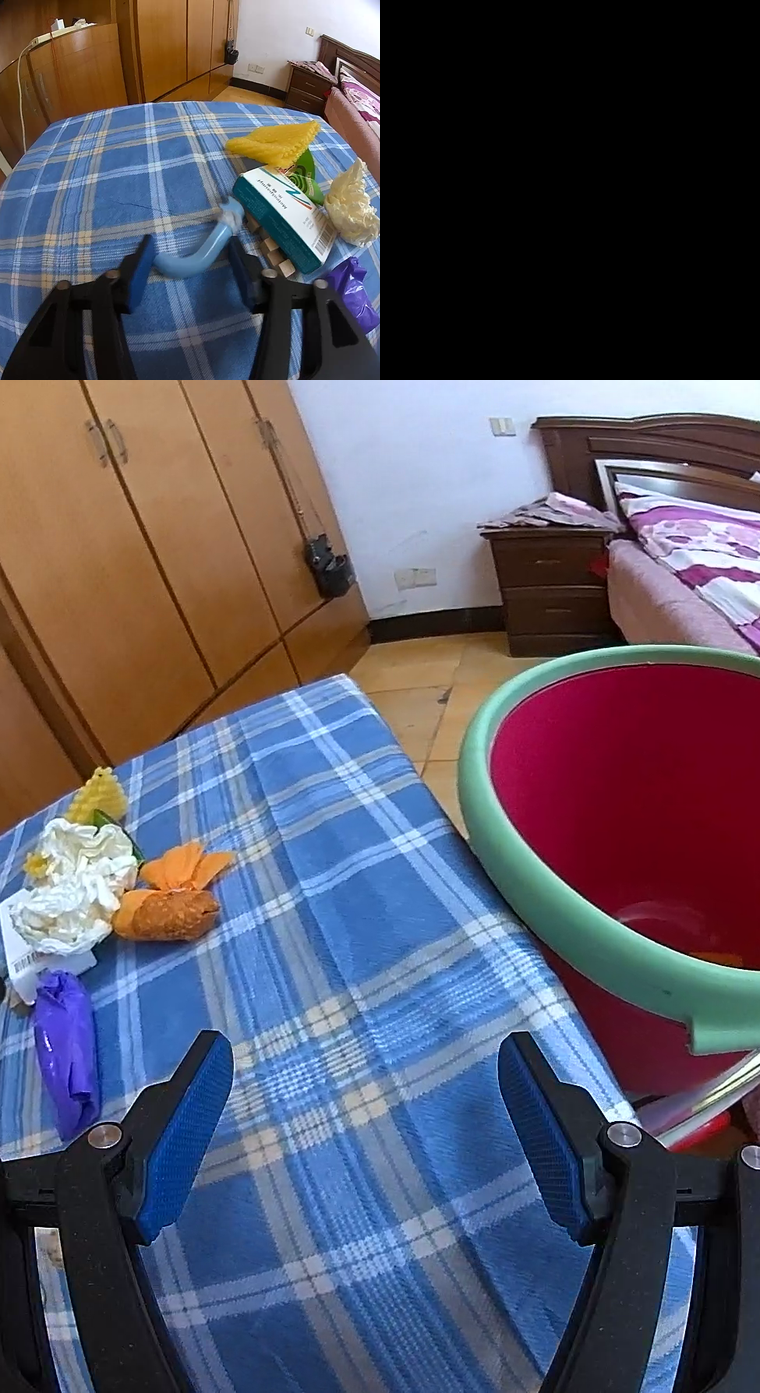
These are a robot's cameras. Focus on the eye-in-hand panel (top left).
From this vantage point, how far off is the green wrapper located at 306,172 (cm)? Roughly is fine. Don't use digits. Answer: sixteen centimetres
30 centimetres: is the blue plaid tablecloth located at 102,181 farther than that from the camera? Answer: no
Find the distance between pixel 307,65 and the camera. Measure in cm. Roughly is fine. Don't use digits. Answer: one hundred thirteen centimetres
Would you say pixel 49,178 lies more than 8.9 centimetres from where the camera is? Answer: yes
Estimate the distance from the camera to pixel 329,276. Measure in cm. Roughly is fine. Don't use digits. Answer: nine centimetres
What depth does the camera see pixel 81,178 at (cm)? Roughly is fine. Don't use digits. Answer: seventeen centimetres
